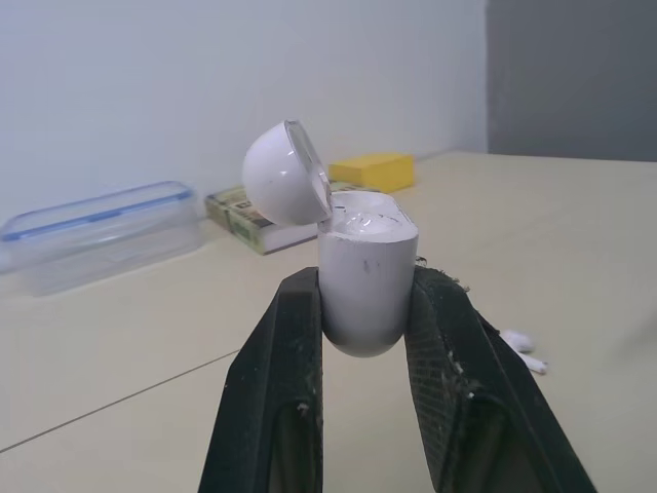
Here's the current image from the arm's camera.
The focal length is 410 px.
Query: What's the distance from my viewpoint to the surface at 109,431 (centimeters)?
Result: I'd estimate 22 centimeters.
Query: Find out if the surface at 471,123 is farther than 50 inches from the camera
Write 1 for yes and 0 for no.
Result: 0
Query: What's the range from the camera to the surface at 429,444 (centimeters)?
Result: Close to 7 centimeters.
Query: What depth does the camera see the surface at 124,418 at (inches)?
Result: Somewhere near 9 inches.
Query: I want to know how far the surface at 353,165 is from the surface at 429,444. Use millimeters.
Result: Around 564 millimeters, point to point.
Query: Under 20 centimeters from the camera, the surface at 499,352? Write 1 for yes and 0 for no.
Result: 1
